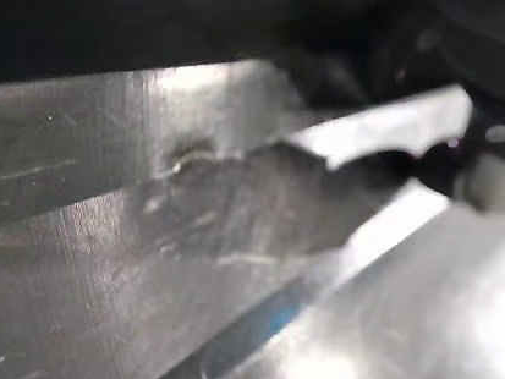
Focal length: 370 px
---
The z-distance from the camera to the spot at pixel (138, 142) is 7.5 centimetres.
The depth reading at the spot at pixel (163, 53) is 7.6 centimetres.
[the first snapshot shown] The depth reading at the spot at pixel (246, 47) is 9.3 centimetres.
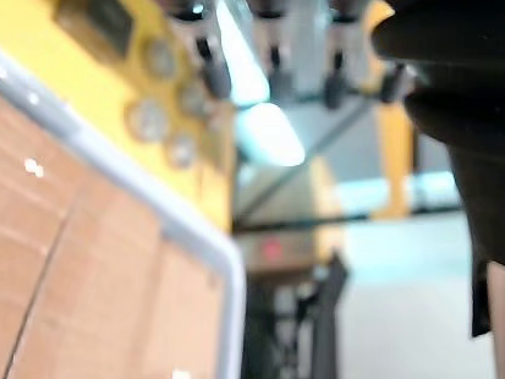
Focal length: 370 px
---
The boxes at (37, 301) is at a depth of 16.8 centimetres.
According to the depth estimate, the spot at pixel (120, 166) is 26.6 centimetres from the camera.
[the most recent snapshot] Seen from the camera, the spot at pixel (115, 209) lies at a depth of 22.4 centimetres.
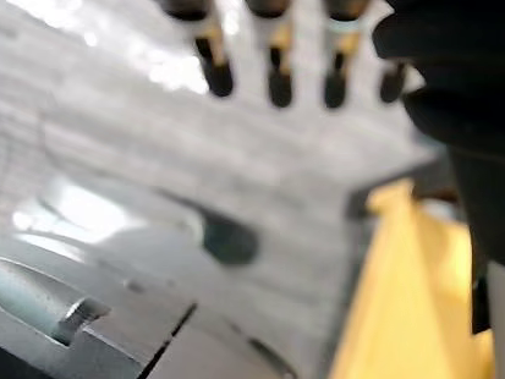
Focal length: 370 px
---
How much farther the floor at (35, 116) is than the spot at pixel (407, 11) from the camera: 49.0 centimetres.
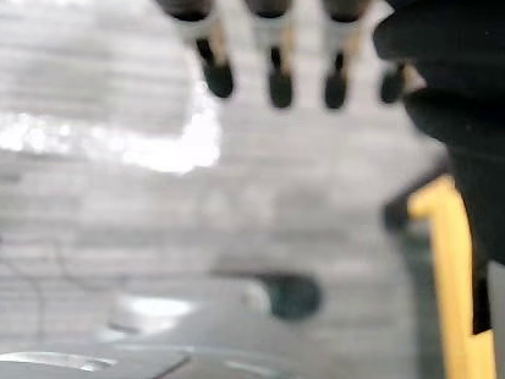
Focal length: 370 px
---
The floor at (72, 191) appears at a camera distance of 55.9 centimetres.
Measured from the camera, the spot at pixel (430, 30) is 5.4 centimetres away.
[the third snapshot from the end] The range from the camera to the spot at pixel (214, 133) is 87.9 centimetres.
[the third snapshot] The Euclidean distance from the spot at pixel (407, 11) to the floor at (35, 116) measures 59.3 centimetres.
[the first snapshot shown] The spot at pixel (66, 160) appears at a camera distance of 6.7 centimetres.
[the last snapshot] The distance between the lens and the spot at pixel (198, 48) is 14.7 centimetres.
